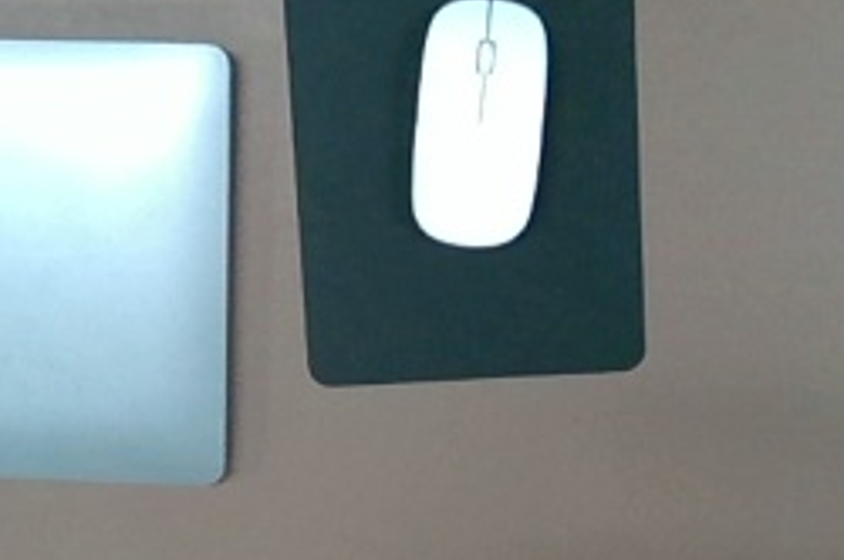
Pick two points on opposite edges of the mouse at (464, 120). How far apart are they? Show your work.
Real span: about 5.9 cm
Opposite edges: (415, 116), (543, 127)
Apparent span = sqrt((543 - 415)^2 + (127 - 116)^2) = 128 px
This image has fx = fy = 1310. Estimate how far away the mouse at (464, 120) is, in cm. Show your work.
Depth = focal length * real span / apparent span = 1310 * 5.9 / 128 = 60.4 cm
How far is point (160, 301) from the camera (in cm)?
63.3
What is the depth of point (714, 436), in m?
0.65
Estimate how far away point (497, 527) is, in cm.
65.5
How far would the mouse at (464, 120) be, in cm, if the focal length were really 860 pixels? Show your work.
Depth = focal length * real span / apparent span = 860 * 5.9 / 128 = 39.6 cm
